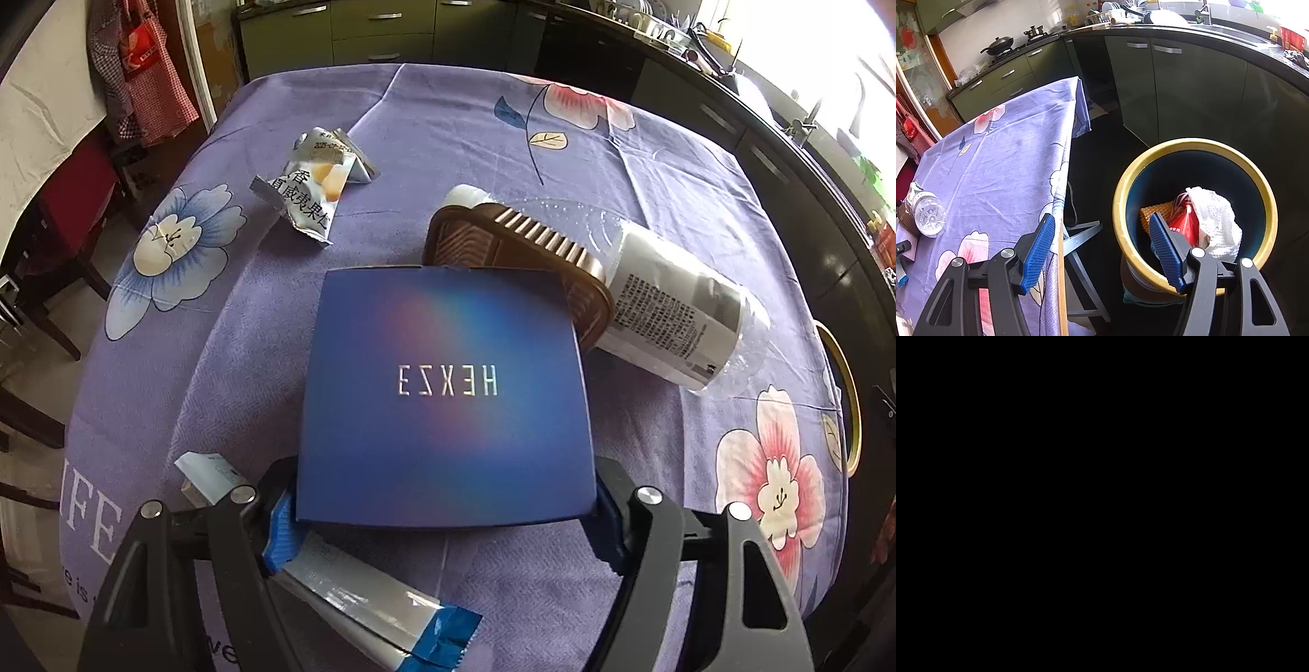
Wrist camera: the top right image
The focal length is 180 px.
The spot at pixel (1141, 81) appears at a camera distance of 791 mm.
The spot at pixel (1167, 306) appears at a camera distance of 562 mm.
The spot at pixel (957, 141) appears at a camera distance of 401 mm.
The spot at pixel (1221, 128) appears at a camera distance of 493 mm.
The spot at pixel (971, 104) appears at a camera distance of 1397 mm.
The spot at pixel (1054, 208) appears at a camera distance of 176 mm.
